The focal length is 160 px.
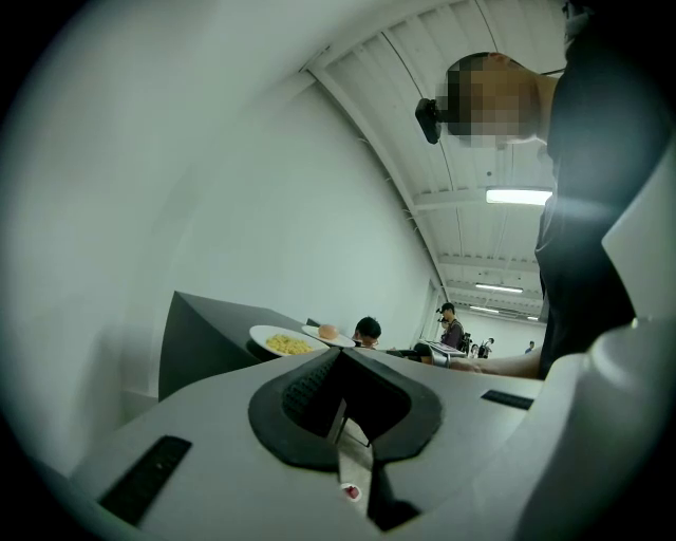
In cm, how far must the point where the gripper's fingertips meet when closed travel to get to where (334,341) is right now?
32.0

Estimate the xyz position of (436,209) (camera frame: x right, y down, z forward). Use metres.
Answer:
(1.460, -0.899, 2.075)

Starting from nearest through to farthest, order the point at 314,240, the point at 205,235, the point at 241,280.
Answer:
the point at 205,235
the point at 241,280
the point at 314,240

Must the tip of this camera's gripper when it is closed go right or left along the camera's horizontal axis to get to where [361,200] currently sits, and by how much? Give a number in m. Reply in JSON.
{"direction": "right", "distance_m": 0.215}

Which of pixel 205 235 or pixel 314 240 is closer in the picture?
pixel 205 235

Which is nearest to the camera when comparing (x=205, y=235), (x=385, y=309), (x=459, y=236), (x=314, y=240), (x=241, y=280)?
(x=205, y=235)

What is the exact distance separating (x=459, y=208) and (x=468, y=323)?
408.6 cm

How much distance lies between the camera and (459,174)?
4.663 ft

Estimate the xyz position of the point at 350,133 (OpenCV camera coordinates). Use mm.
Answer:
(113, -1331, 1275)

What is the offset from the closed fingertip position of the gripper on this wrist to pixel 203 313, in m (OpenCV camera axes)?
(-0.262, 0.028, 0.132)

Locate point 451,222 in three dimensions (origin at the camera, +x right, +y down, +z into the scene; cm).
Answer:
(179.3, -75.8, 217.2)

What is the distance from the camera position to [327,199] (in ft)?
3.834

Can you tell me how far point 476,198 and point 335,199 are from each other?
1.683 m

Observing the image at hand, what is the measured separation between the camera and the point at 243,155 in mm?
698

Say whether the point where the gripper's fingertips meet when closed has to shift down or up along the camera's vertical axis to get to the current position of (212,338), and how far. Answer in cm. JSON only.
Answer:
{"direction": "down", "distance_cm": 5.7}

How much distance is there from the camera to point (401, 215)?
6.799ft

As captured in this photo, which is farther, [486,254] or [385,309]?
[486,254]

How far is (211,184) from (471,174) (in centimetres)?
234.8

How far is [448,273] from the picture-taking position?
3667mm

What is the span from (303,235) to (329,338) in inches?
31.50

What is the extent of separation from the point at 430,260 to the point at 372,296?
2252mm

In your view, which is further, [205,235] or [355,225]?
[355,225]

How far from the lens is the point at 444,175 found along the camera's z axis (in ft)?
5.071

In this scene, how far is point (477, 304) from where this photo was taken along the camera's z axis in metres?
3.873

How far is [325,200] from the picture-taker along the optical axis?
115.7 cm

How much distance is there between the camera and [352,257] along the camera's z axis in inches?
55.51

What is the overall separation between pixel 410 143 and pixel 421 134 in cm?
16.0
